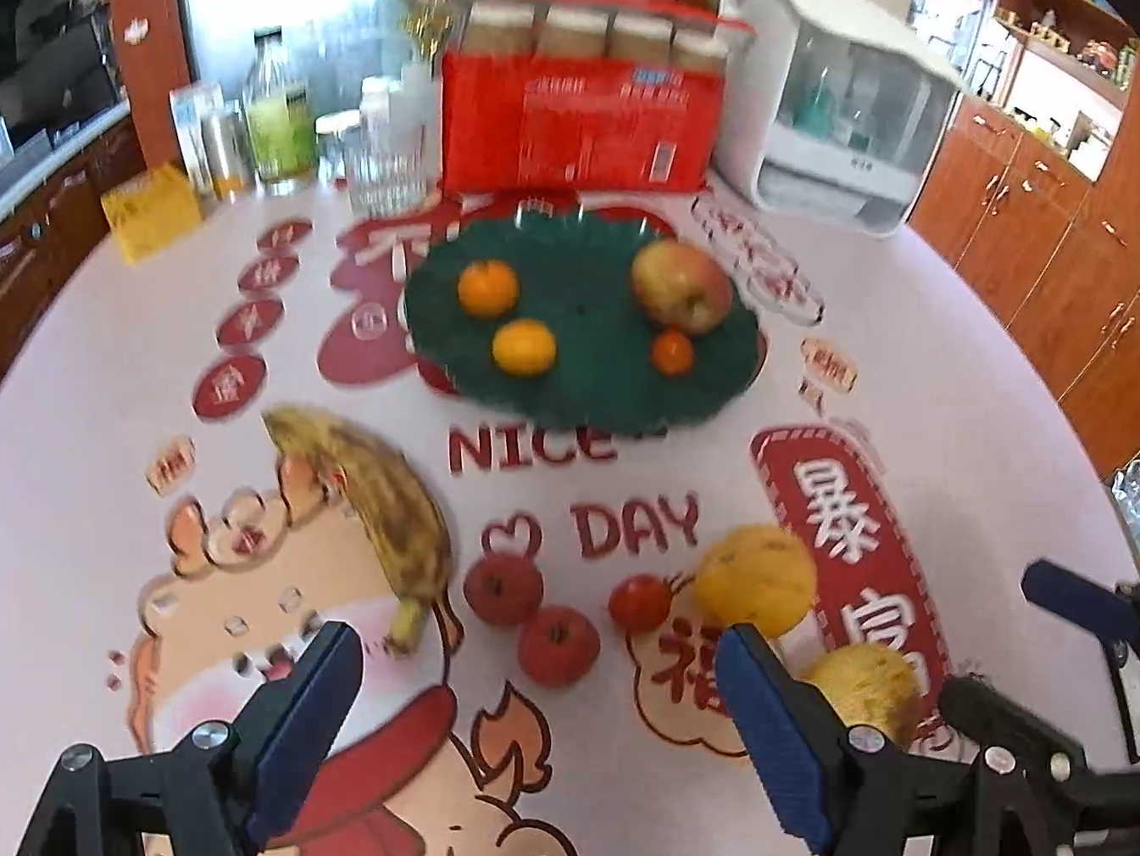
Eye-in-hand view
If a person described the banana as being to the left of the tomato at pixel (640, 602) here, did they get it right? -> yes
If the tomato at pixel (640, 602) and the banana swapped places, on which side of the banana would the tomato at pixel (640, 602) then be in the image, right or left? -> left
